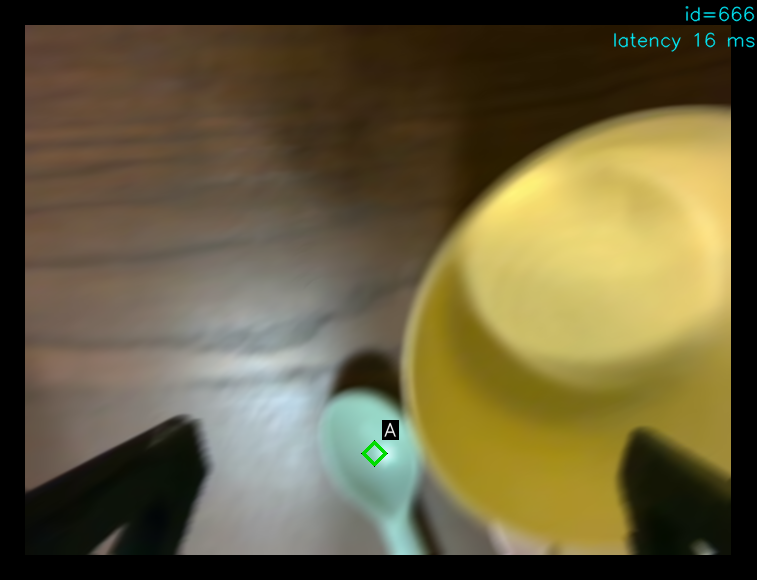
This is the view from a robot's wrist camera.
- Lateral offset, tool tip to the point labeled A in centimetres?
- Left 1.1 cm.
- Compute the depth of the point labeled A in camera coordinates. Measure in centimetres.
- 16.7 cm.
